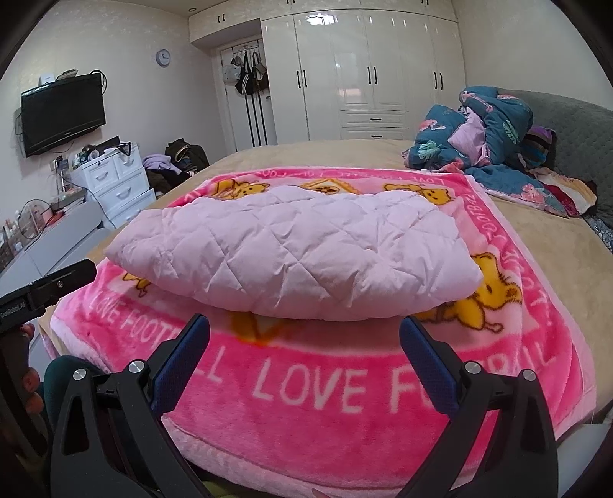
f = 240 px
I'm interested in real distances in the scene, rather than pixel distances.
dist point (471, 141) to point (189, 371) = 115.7 cm
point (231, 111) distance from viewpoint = 297.0 cm
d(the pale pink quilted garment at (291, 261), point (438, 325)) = 20.3 cm
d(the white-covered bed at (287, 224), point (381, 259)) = no white-covered bed in view
